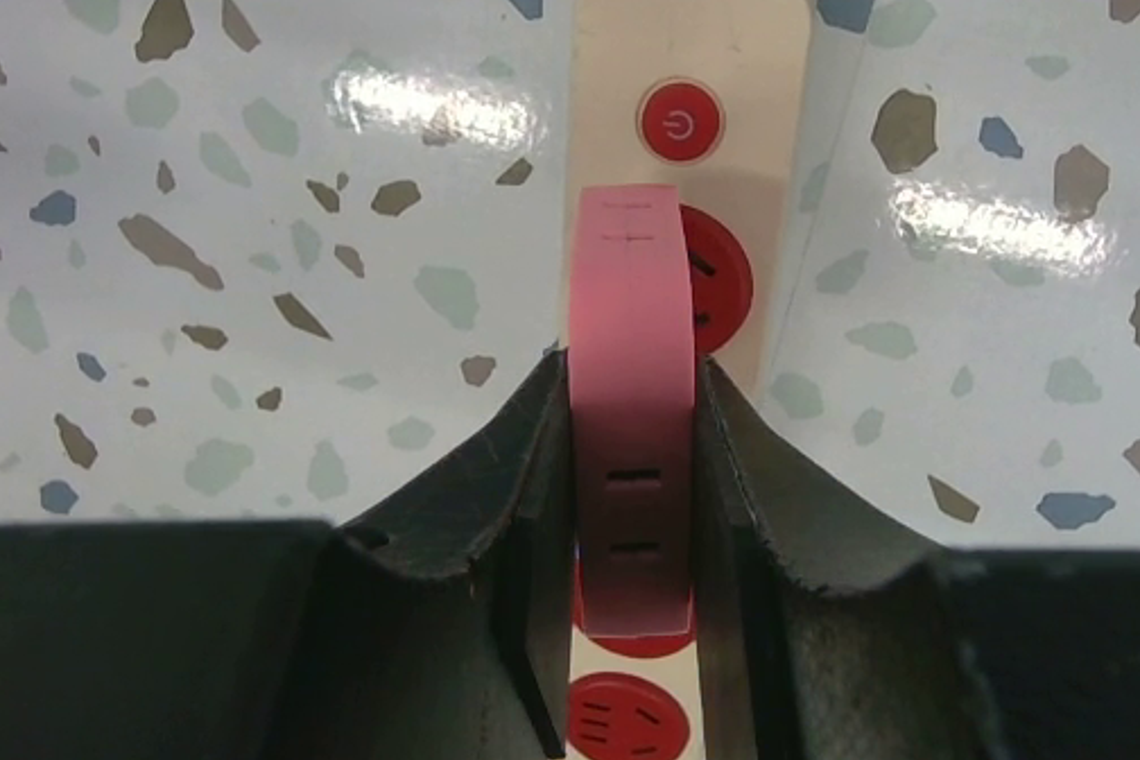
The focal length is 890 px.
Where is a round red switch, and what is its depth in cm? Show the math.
Pixel: (681, 118)
Edges: (638, 122), (722, 122)
Size in pixels = 722 − 638 = 84 px
Physical size ≈ 1.6 cm
Depth = focal length × physical size / size in pixels = 890 × 1.6 / 84 = 17.0 cm
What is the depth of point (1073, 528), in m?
0.235
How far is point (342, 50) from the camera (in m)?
0.210
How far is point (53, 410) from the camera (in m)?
0.269
